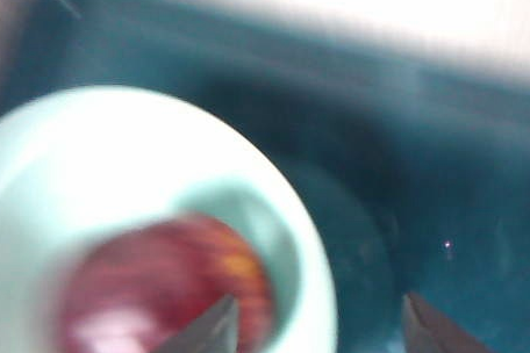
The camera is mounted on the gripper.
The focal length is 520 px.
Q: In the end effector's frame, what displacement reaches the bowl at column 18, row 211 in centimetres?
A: I'd say 9.8 centimeters left, 0.2 centimeters up and 5.3 centimeters forward.
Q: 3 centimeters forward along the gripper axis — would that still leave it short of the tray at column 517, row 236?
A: Yes.
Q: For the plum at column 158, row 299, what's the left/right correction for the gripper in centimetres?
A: 4.5 centimeters left, approximately.
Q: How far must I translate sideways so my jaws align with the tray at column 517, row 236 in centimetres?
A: 6.8 centimeters right to line up with the tray at column 517, row 236.
